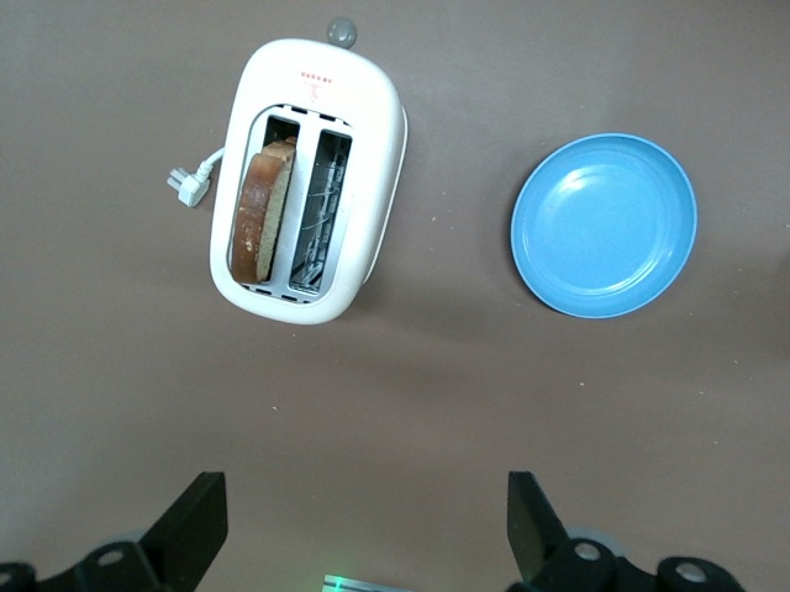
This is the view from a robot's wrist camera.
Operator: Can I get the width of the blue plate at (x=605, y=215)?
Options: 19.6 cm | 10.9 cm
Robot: 19.6 cm
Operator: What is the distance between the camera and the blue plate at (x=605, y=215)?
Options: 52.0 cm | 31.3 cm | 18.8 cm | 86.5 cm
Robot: 52.0 cm
